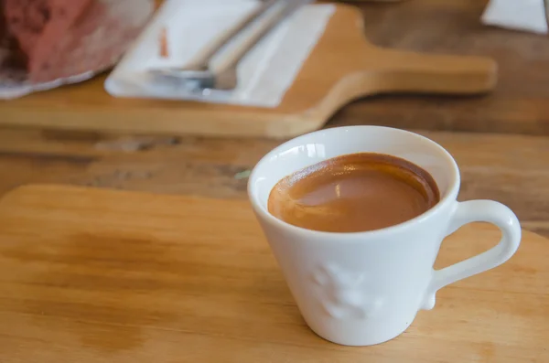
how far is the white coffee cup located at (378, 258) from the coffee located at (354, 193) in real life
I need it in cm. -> around 4.3 cm
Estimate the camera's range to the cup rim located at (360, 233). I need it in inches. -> around 12.2 in
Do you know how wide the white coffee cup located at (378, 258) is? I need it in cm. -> around 7.7 cm
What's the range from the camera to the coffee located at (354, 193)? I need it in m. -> around 0.355 m
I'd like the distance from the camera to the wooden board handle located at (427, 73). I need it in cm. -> around 52.3 cm
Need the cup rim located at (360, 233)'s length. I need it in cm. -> around 7.3 cm
